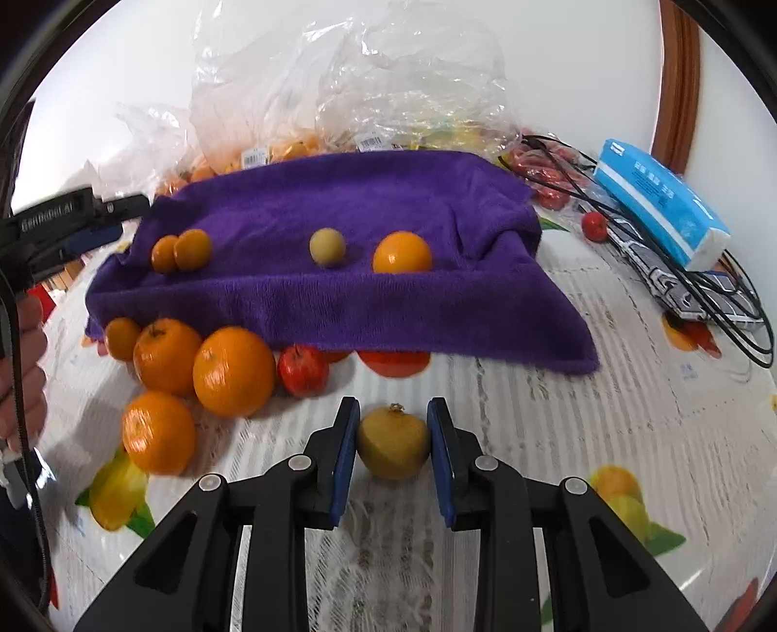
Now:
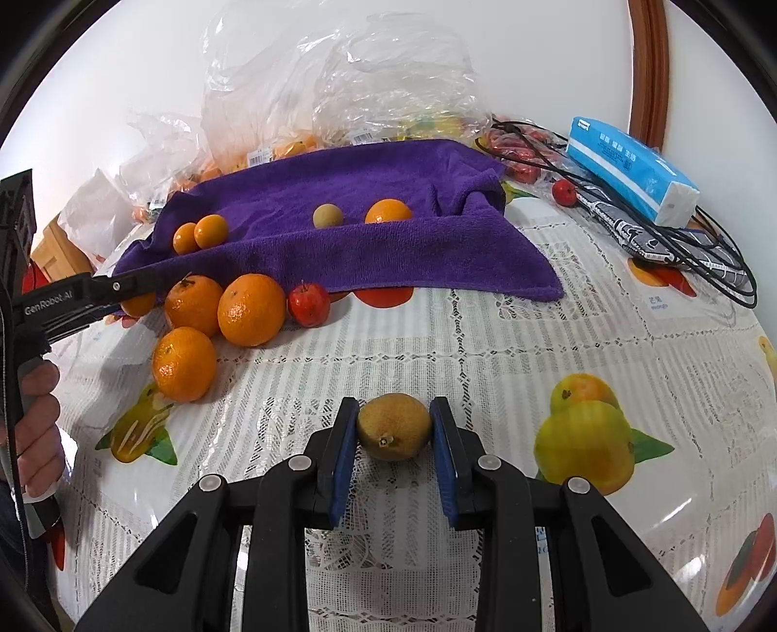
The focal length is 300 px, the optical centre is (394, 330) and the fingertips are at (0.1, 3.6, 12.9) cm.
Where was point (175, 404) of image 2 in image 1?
[152, 476]
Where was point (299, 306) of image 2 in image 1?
[291, 375]
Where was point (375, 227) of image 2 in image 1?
[389, 280]
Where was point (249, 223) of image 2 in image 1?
[237, 240]
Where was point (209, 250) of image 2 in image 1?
[184, 285]
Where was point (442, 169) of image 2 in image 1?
[461, 188]
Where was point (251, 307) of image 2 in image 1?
[232, 374]
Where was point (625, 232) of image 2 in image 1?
[660, 283]
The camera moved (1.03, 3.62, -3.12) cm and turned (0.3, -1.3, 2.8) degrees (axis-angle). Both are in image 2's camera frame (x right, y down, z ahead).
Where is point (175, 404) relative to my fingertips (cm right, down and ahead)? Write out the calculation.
Match in image 1: (152, 476)
Lens distortion: too large to triangulate
Depth ≈ 13.8 cm
Right of the camera ≈ -12.9 cm
Down from the camera ≈ 4.3 cm
From the fingertips = (right, down, depth) − fingertips = (-12.9, 4.3, 13.8) − (0.1, 3.6, 12.9) = (-13.0, 0.7, 0.9) cm
Between the fingers? no
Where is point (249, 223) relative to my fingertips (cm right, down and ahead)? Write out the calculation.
Match in image 1: (237, 240)
Lens distortion: too large to triangulate
Depth ≈ 26.0 cm
Right of the camera ≈ -14.4 cm
Down from the camera ≈ -10.7 cm
From the fingertips = (right, down, depth) − fingertips = (-14.4, -10.7, 26.0) − (0.1, 3.6, 12.9) = (-14.5, -14.3, 13.1) cm
Between the fingers? no
